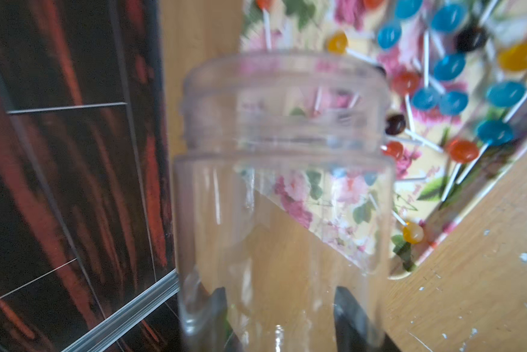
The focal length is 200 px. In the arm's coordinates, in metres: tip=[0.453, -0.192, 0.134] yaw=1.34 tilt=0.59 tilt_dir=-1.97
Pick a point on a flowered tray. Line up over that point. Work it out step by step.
Flowered tray: pixel (304, 21)
Going straight down, the gripper lands at: (349, 198)
Gap right in the image ≈ -0.048 m
Gap up in the image ≈ 0.134 m
Image right, in the arm's axes = (cos(yaw), sin(yaw)) = (cos(1.34), sin(1.34)) = (0.229, 0.973)
Image up, in the arm's axes = (-sin(yaw), cos(yaw)) = (-0.973, 0.229)
Move = gap right × image right + gap up × image up = -0.048 × (0.229, 0.973) + 0.134 × (-0.973, 0.229) = (-0.141, -0.016) m
Target = tip + move = (0.453, -0.192) + (-0.141, -0.016) = (0.312, -0.208) m
Length of the move = √((-0.141)² + (-0.016)²) = 0.142 m
Lined up to begin with (within 0.02 m)? 0.142 ≥ 0.02, so no
